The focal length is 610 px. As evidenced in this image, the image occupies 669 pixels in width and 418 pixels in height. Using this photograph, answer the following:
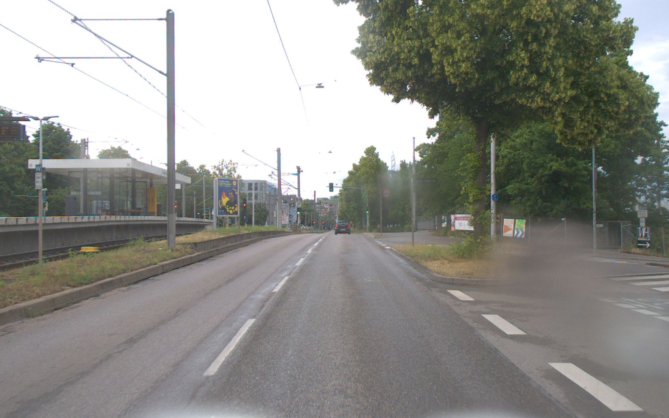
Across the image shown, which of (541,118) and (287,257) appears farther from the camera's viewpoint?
(287,257)

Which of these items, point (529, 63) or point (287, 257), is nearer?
point (529, 63)

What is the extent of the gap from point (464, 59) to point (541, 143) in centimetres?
2162

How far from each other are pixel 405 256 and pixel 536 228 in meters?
17.3

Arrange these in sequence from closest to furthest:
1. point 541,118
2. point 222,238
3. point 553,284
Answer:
1. point 553,284
2. point 541,118
3. point 222,238

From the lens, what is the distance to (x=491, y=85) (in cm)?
1544

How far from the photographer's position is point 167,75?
19.6m

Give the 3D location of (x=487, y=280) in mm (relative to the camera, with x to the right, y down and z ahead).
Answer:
(3271, 1466, 12976)

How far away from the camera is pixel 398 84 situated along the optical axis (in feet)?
50.6

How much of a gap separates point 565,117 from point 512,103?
1.52m

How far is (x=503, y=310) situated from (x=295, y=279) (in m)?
5.44

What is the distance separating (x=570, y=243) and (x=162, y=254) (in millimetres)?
23497

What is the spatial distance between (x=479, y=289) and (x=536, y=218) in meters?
25.4

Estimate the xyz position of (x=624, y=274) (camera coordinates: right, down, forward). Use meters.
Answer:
(8.12, 1.74, 16.93)

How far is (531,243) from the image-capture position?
111 feet

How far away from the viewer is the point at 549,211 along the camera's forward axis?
34363 mm

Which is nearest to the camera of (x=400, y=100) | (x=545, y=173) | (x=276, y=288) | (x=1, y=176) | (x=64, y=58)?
(x=276, y=288)

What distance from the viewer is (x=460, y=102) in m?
16.5

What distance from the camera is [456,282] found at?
13056 millimetres

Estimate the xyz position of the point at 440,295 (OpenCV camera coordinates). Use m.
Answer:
(1.92, 1.50, 11.08)

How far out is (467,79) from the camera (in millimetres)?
14680

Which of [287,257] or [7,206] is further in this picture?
[7,206]

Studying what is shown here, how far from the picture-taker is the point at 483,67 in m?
15.6
